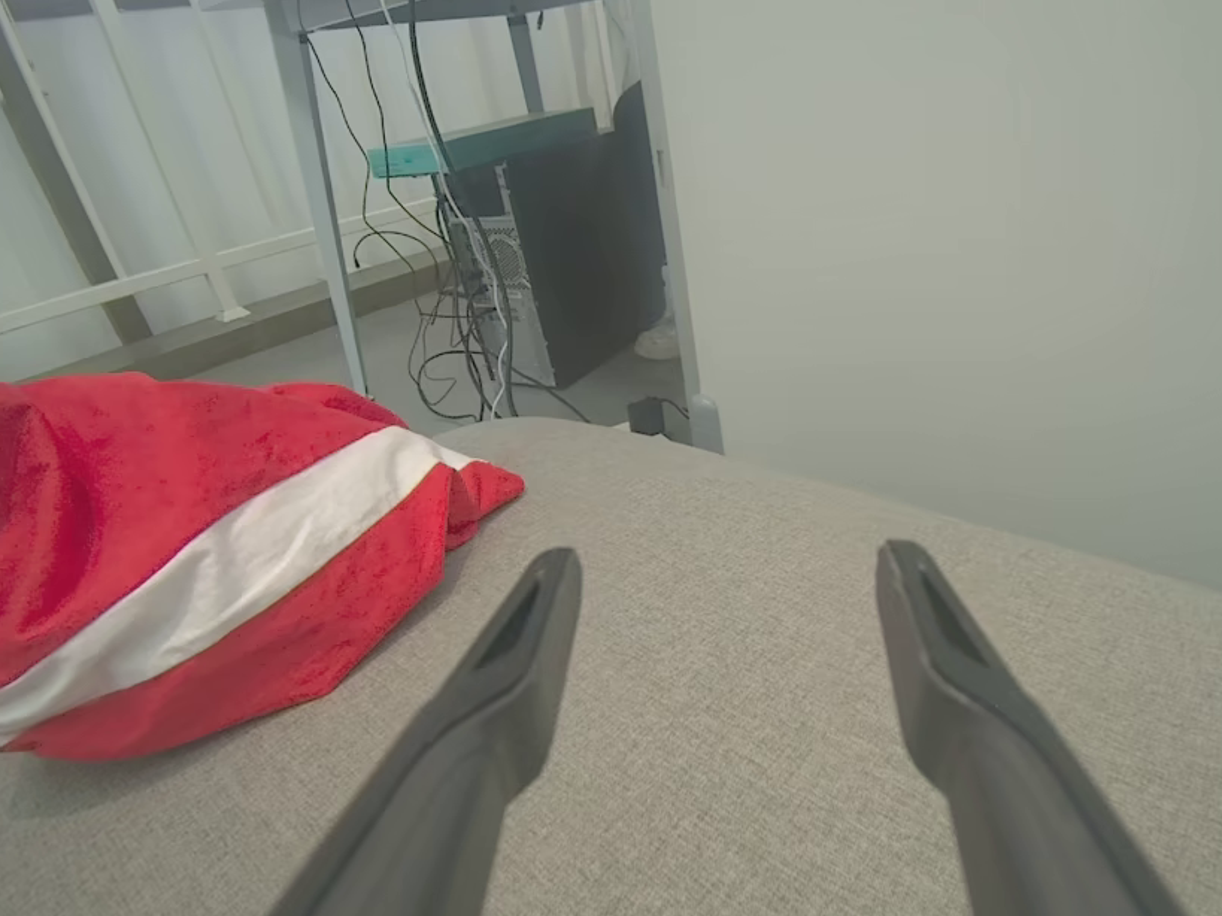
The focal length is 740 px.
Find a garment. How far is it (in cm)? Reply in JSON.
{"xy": [178, 536], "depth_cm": 27.7}
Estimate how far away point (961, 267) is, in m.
0.569
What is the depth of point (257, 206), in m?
1.705
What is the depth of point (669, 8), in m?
0.630
